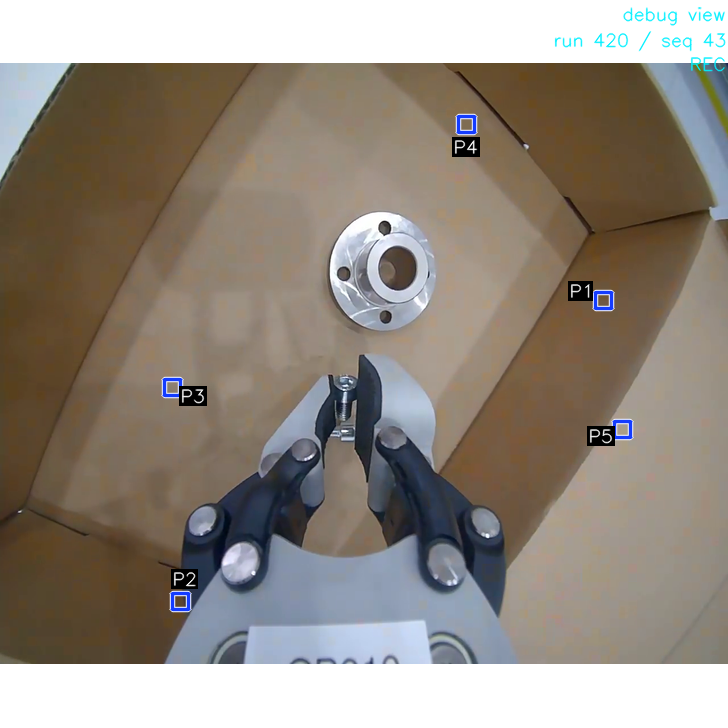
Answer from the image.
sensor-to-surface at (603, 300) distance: 13.6 centimetres.
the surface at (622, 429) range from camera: 11.2 centimetres.
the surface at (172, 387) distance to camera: 13.0 centimetres.
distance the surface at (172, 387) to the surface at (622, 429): 20.4 centimetres.
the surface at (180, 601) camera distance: 13.3 centimetres.
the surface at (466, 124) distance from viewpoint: 13.4 centimetres.
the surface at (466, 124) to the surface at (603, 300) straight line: 11.5 centimetres.
